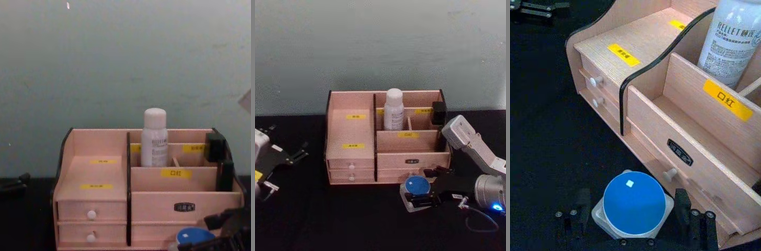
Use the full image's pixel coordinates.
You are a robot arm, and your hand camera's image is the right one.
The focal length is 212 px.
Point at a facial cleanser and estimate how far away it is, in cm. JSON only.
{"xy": [736, 37], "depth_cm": 16.8}
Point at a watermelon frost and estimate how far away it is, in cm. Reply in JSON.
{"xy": [634, 202], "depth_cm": 17.7}
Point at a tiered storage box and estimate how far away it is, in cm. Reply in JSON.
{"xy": [710, 145], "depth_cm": 22.1}
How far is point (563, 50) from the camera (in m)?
0.40
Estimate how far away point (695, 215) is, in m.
0.13
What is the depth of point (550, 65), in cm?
37.0
